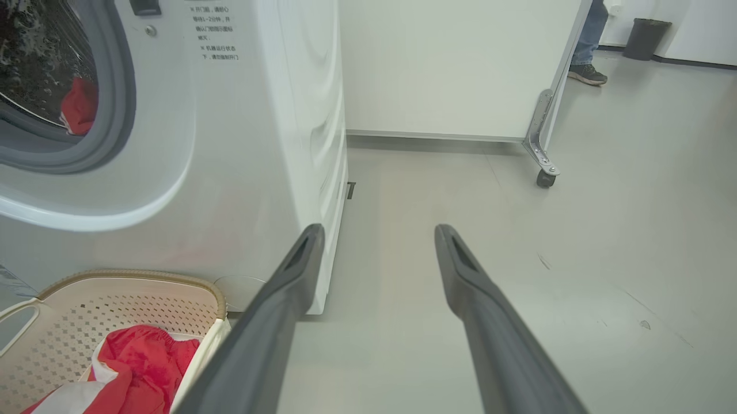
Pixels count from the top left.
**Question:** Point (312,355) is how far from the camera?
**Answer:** 43.8 cm

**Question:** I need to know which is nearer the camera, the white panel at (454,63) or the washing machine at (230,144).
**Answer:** The washing machine

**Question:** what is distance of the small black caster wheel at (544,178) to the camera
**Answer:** 75.2 cm

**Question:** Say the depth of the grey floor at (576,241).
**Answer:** 61.1 cm

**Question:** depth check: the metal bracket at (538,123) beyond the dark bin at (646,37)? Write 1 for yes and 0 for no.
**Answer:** 0

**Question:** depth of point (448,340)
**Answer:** 45.0 cm

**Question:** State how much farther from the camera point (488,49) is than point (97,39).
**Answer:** 46.1 cm

